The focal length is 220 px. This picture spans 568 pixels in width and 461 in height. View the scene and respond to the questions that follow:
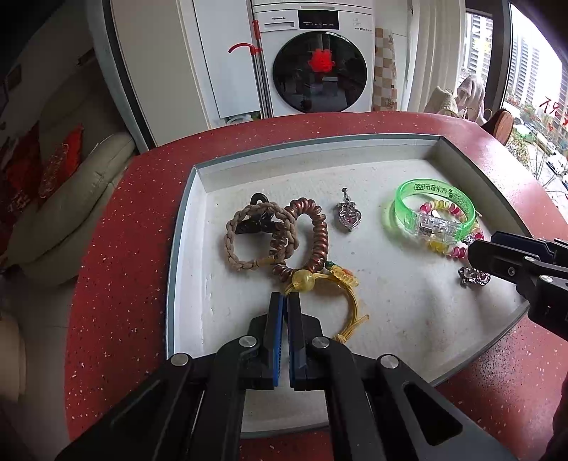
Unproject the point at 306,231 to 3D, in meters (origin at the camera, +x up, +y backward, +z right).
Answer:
(0.009, -0.170, 0.016)

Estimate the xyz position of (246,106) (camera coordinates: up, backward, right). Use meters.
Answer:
(0.736, -1.004, -0.217)

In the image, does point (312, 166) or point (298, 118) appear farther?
point (298, 118)

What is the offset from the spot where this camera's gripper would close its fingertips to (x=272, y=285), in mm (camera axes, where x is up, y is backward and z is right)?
(5, -16, -9)

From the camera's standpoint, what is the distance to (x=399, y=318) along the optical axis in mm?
121

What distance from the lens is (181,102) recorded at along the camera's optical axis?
25.85 inches

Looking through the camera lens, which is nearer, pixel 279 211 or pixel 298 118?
pixel 279 211

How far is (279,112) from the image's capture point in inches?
40.26

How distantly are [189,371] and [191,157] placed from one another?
0.293 m

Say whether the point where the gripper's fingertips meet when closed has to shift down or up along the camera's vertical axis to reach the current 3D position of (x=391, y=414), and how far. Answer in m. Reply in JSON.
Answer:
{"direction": "down", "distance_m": 0.017}

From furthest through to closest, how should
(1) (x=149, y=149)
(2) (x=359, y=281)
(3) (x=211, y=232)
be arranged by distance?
(1) (x=149, y=149), (3) (x=211, y=232), (2) (x=359, y=281)

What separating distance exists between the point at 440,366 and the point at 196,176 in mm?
252

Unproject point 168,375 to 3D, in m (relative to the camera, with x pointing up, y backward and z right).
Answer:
(-0.046, -0.057, -0.041)

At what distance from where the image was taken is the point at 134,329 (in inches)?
5.39

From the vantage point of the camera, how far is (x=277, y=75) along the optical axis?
0.849 m

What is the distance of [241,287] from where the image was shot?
14.8 centimetres

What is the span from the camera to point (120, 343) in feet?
0.425

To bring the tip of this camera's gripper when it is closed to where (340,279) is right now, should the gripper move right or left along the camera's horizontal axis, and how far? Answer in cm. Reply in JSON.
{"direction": "right", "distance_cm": 3.4}

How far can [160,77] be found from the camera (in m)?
0.544

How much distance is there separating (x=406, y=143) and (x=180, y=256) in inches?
9.99

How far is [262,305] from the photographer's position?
0.139 meters

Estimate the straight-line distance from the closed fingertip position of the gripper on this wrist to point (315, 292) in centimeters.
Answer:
2.1

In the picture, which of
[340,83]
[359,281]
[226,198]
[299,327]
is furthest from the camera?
[340,83]

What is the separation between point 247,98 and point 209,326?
1.181m

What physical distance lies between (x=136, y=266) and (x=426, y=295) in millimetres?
246

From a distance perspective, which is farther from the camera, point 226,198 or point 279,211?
point 226,198

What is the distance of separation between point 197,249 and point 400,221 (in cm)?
16.9
